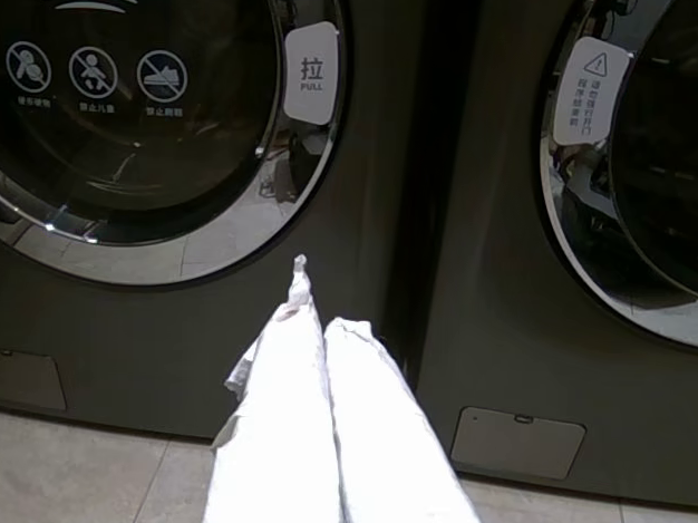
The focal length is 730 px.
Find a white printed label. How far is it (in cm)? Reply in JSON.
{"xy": [598, 63], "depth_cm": 67.4}
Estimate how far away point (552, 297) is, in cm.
84.2
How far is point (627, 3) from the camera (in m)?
0.638
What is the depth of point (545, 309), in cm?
85.4
